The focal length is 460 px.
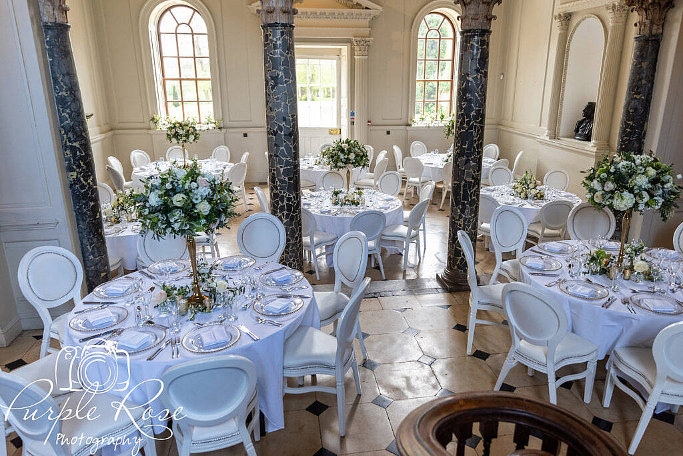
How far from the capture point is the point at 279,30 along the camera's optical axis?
14.0 feet

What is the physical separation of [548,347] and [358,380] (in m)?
1.36

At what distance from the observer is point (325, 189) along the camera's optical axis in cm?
694

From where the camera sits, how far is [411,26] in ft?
32.9

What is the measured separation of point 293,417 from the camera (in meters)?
3.30

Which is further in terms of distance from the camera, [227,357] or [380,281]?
[380,281]

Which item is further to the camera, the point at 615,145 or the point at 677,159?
the point at 615,145

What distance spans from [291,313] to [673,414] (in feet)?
9.19

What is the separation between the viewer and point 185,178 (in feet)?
9.39

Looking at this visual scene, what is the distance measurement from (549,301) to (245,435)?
1967 millimetres

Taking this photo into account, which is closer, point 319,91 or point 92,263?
point 92,263

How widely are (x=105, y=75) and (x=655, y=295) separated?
9.92m

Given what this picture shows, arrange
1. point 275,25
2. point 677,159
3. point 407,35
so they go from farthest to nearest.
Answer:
point 407,35
point 677,159
point 275,25

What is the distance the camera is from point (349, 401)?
3.45 m

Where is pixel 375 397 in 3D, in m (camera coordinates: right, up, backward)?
(0.26, -1.28, -3.50)

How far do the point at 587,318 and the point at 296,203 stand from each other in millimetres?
2838

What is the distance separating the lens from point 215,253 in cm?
631

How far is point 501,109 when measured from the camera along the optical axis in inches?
420

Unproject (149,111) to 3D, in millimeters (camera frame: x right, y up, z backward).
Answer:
(-4025, 2457, -9734)

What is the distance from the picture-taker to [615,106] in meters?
7.39

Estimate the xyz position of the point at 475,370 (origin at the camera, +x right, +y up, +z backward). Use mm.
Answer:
(1113, -1179, -3840)

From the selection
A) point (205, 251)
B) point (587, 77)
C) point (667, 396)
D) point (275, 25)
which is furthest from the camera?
point (587, 77)

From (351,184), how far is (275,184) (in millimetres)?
3999
